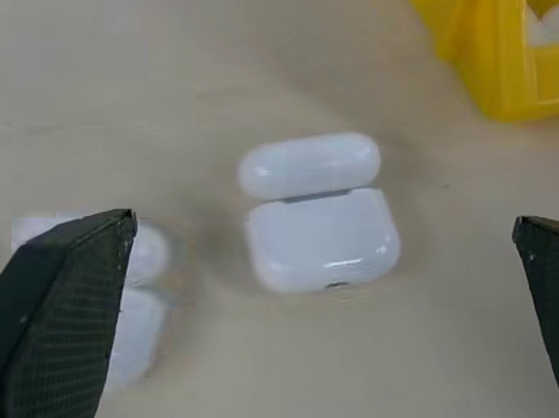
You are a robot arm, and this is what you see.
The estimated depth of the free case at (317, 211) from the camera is 198 mm.
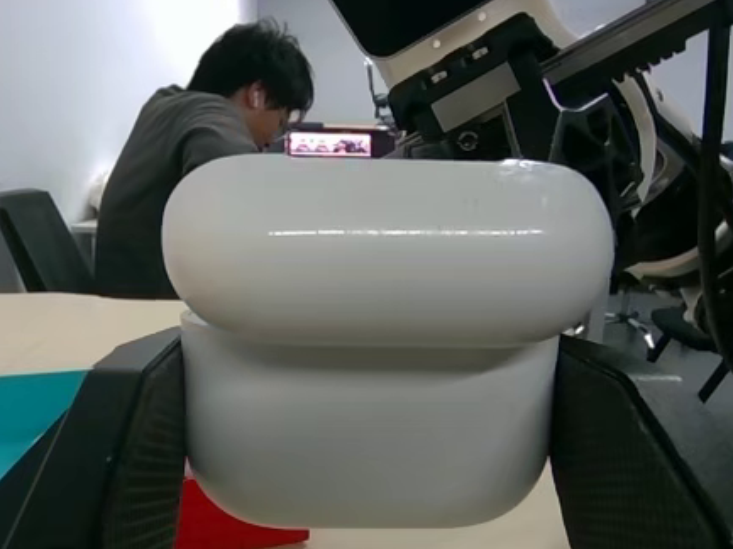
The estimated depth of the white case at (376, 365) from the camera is 86 mm.
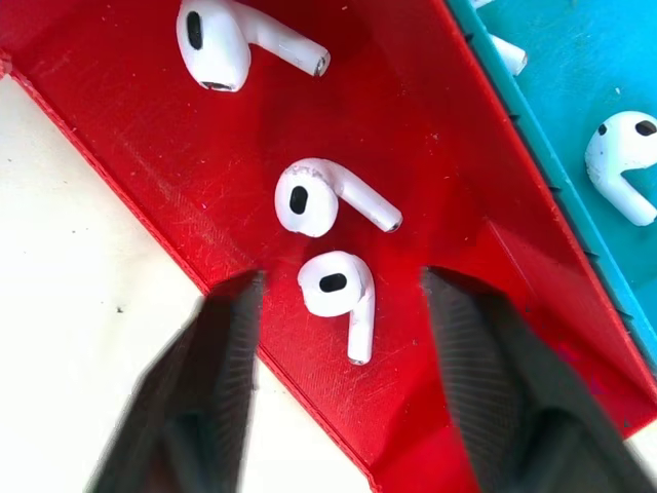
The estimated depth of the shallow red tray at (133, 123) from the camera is 112 mm.
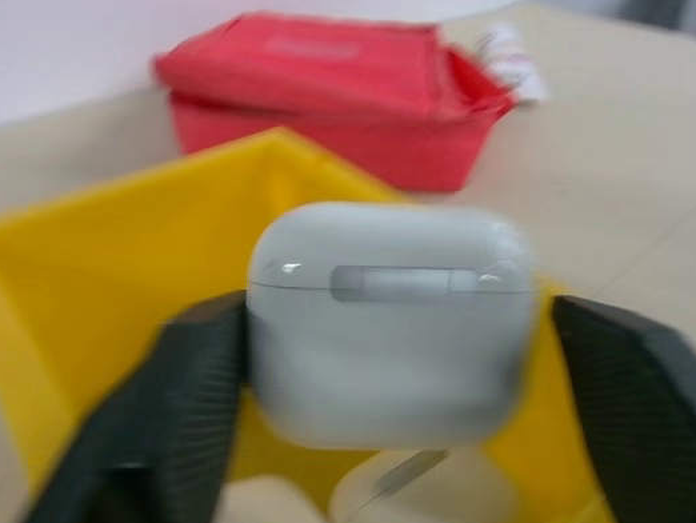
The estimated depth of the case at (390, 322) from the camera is 87 mm.
